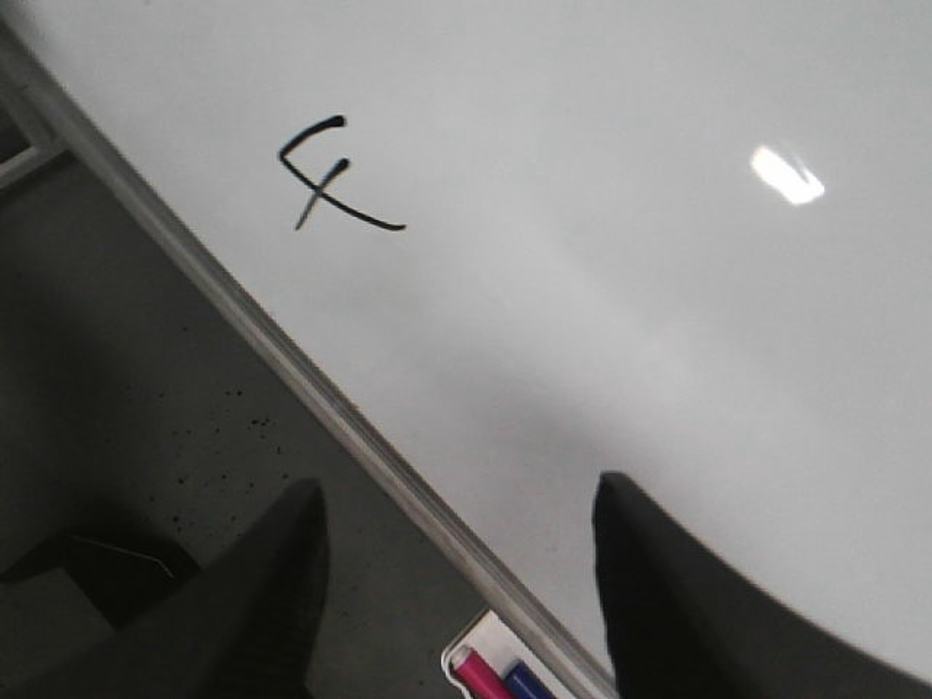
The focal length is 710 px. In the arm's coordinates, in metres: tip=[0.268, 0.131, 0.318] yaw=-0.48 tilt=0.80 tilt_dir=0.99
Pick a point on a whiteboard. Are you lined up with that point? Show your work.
Whiteboard: at (603, 294)
Where the gripper would land if lowered straight down: (400, 658)
Offset right in the picture ≈ 0.059 m
Offset up in the picture ≈ 0.097 m
Picture right, in the arm's axes = (cos(yaw), sin(yaw)) = (cos(-0.48), sin(-0.48)) = (0.887, -0.462)
Picture up, in the arm's axes = (-sin(yaw), cos(yaw)) = (0.462, 0.887)
Move = offset right * picture right + offset up * picture up = 0.059 * (0.887, -0.462) + 0.097 * (0.462, 0.887) = (0.097, 0.059) m
Goal = tip + move = (0.268, 0.131) + (0.097, 0.059) = (0.365, 0.190) m
Length of the move = sqrt(0.097^2 + 0.059^2) = 0.114 m
Lined up (within 0.02 m)? 0.114 >= 0.02, so no
